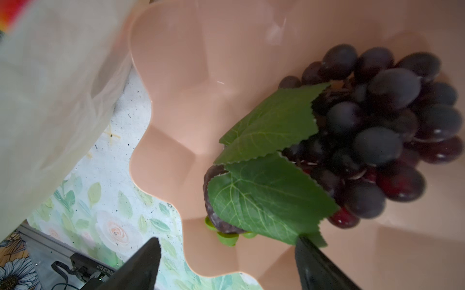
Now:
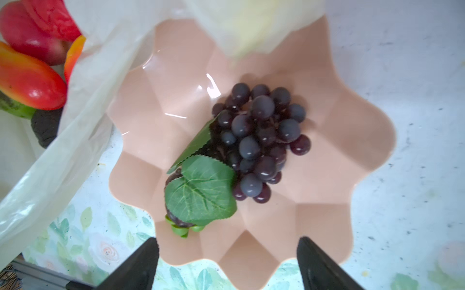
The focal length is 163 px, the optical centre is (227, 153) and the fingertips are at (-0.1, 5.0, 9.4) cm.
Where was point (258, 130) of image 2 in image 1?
[379, 124]
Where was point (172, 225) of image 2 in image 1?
[216, 232]
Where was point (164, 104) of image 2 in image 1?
[212, 67]
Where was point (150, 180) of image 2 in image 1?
[179, 166]
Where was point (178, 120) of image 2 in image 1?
[226, 93]
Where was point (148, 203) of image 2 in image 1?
[176, 196]
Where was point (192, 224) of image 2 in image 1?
[237, 233]
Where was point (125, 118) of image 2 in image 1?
[155, 78]
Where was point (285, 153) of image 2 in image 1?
[414, 159]
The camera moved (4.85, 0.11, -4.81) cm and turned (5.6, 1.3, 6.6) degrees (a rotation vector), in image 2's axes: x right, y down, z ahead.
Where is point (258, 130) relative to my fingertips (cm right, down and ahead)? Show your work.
Match in image 1: (379, 124)
Lens distortion: small
Without the rotation = (379, 124) rotated by (-5.6, -1.3, -6.6) degrees = (366, 124)
Shift in x = 366 - 258 = 108 px
Pixels from centre = 366 - 227 = 139 px
Depth = (focal length × move right - pixels from centre × move ahead) / shift = (163 × 4.85 - 139 × (-4.81)) / 108 = (790.55 - (-668.59)) / 108 = 1459.14 / 108 = 13.5 cm
Right of the camera ≈ 2.5 cm
Down from the camera ≈ -1.7 cm
Offset = (right, down, depth) - fingertips = (2.5, -1.7, 13.5) - (-0.1, 5.0, 9.4) = (2.6, -6.7, 4.1) cm
Would the fingertips close on that exact spot? no
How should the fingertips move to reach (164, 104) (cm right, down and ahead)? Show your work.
Match in image 1: (212, 67)
Lens distortion: small
Without the rotation = (212, 67) rotated by (-5.6, -1.3, -6.6) degrees = (201, 89)
Shift in x = 201 - 164 = 37 px
Pixels from centre = 201 - 227 = -26 px
Depth = (focal length × move right - pixels from centre × move ahead) / shift = (163 × 4.85 - (-26) × (-4.81)) / 37 = (790.55 - 125.06) / 37 = 665.49 / 37 = 18.0 cm
Right of the camera ≈ -7.0 cm
Down from the camera ≈ -5.1 cm
Offset = (right, down, depth) - fingertips = (-7.0, -5.1, 18.0) - (-0.1, 5.0, 9.4) = (-6.9, -10.1, 8.6) cm
Would the fingertips close on that exact spot? no
